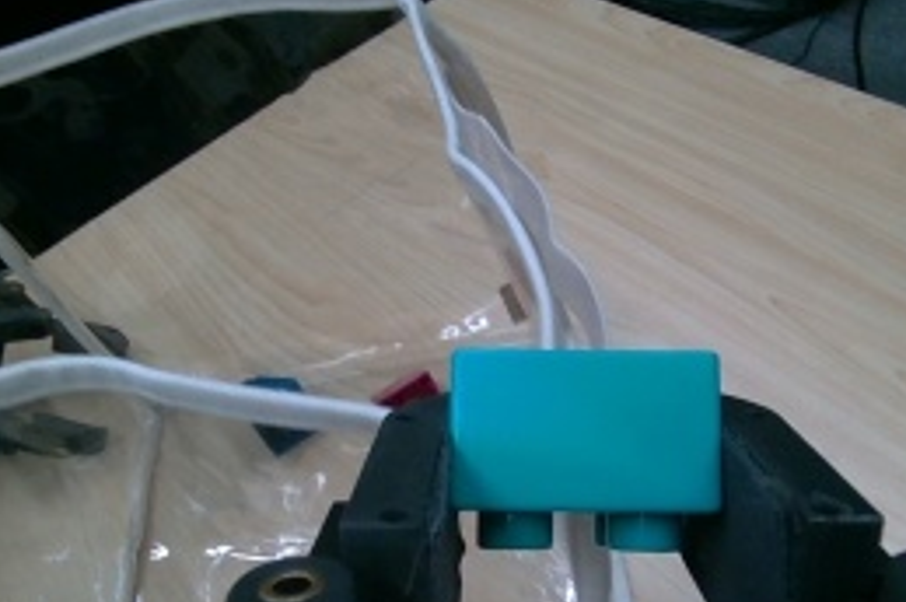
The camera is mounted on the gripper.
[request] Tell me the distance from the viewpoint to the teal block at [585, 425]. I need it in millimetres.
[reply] around 91 millimetres
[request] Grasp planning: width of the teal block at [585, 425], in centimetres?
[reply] around 2 centimetres
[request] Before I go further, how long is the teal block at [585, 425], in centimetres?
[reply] around 3 centimetres
